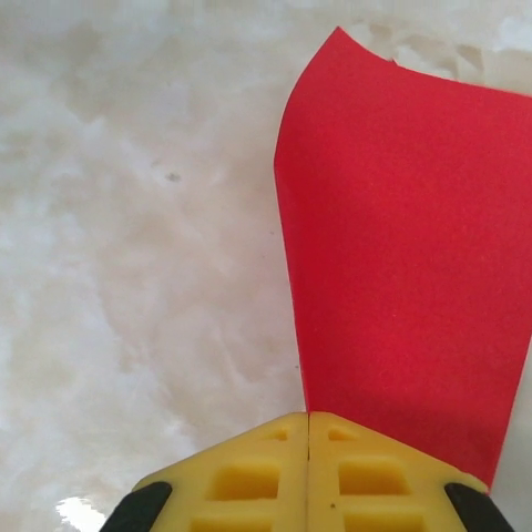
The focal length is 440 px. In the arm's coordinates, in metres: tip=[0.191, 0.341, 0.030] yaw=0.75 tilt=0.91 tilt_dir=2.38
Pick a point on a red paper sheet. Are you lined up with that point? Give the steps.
Red paper sheet: at (422, 185)
Where the gripper would land if lowered straight down: (317, 443)
Offset right in the image ≈ 0.035 m
Offset up in the image ≈ 0.076 m
Image right, in the arm's axes = (cos(yaw), sin(yaw)) = (cos(0.75), sin(0.75)) = (0.732, 0.682)
Image up, in the arm's axes = (-sin(yaw), cos(yaw)) = (-0.682, 0.732)
Move = offset right × image right + offset up × image up = 0.035 × (0.732, 0.682) + 0.076 × (-0.682, 0.732) = (-0.026, 0.080) m
Target = tip + move = (0.191, 0.341) + (-0.026, 0.080) = (0.165, 0.421) m
Distance to move = √((-0.026)² + 0.080²) = 0.084 m
Lined up (within 0.02 m)? 0.084 ≥ 0.02, so no
